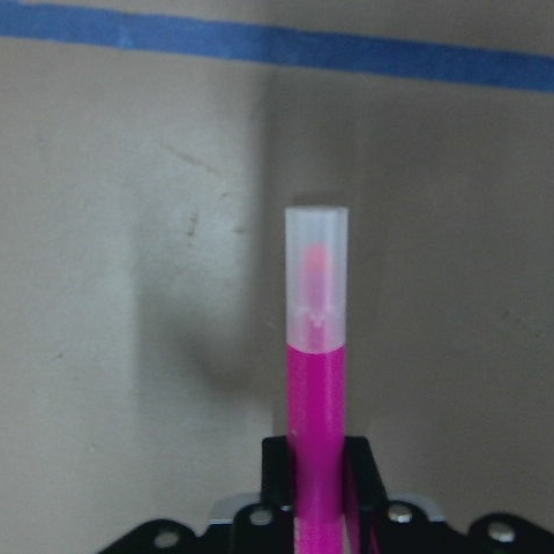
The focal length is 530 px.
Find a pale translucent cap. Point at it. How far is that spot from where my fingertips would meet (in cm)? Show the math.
Where the fingertips would meet: pixel (314, 470), depth ≈ 16.0 cm
Pale translucent cap: pixel (314, 227), depth ≈ 13.7 cm
Forward = object depth − fingertip depth = 13.7 − 16.0 = -2.3 cm
Right of the fingertips ≈ -0.2 cm
Down from the fingertips ≈ -7.1 cm
Distance = √(forward² + right² + down²) = √((-2.3)² + (-0.2)² + (-7.1)²) = 7.5 cm
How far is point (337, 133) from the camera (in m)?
0.161
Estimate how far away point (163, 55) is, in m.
0.158
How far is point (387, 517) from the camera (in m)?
0.113
